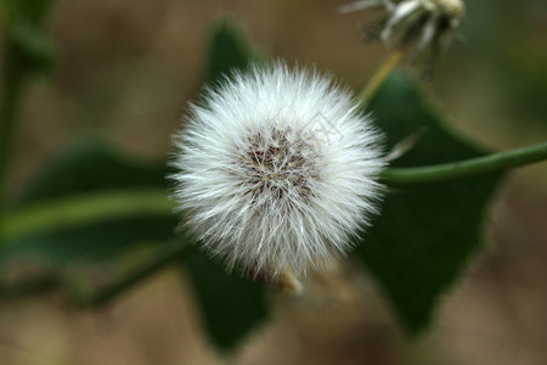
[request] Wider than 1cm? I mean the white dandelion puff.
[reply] yes
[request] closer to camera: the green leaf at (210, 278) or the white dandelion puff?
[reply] white dandelion puff
